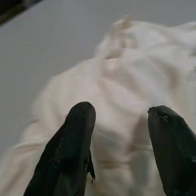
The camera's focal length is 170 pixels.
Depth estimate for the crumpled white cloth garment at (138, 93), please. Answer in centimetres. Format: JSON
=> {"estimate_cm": 13.0}
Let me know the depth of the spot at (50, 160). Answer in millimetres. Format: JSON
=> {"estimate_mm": 60}
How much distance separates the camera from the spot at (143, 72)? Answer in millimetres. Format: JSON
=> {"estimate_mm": 144}
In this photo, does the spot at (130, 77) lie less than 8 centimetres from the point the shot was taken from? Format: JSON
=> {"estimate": false}
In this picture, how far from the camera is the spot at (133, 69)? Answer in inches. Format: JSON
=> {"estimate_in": 5.7}
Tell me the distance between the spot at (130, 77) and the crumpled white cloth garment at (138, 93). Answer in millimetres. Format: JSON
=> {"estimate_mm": 19}
